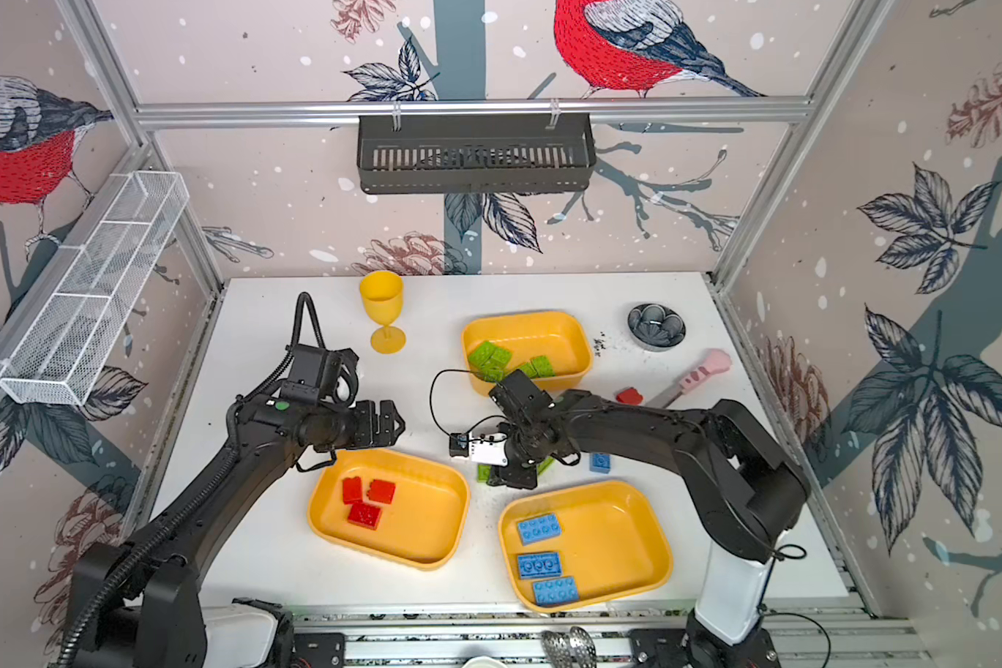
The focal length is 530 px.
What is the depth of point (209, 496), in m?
0.49
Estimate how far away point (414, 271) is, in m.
1.29
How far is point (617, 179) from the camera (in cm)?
110.6
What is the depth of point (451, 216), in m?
1.18
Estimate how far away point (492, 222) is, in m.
1.19
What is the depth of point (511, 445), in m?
0.83
